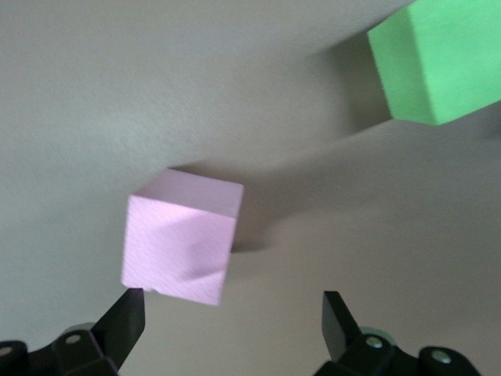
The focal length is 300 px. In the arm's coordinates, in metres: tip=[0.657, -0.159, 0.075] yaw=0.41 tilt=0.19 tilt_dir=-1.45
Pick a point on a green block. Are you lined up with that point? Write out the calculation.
Green block: pixel (438, 63)
Spot straight below the gripper: (245, 243)
Gap right in the picture ~ 0.100 m
Gap up in the picture ~ 0.122 m
Picture right, in the arm's axes = (cos(yaw), sin(yaw)) = (cos(0.41), sin(0.41)) = (0.917, 0.399)
Picture up, in the arm's axes = (-sin(yaw), cos(yaw)) = (-0.399, 0.917)
Move = gap right * picture right + gap up * picture up = 0.100 * (0.917, 0.399) + 0.122 * (-0.399, 0.917) = (0.043, 0.152) m
New position = tip + move = (0.657, -0.159) + (0.043, 0.152) = (0.700, -0.007) m
Length of the move = sqrt(0.043**2 + 0.152**2) = 0.158 m
Lined up (within 0.02 m)? 0.158 >= 0.02, so no
